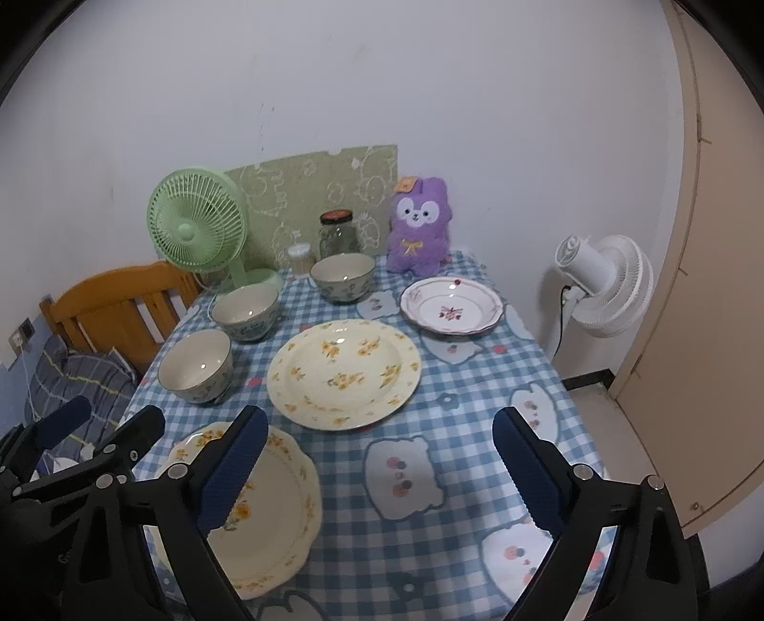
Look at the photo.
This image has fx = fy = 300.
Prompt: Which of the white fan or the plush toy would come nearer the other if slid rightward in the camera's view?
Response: The plush toy

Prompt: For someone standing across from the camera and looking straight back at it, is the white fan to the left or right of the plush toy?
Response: Left

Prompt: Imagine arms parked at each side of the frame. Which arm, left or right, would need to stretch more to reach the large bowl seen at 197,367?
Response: Right

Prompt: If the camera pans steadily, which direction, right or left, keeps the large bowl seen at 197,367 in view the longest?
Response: Left

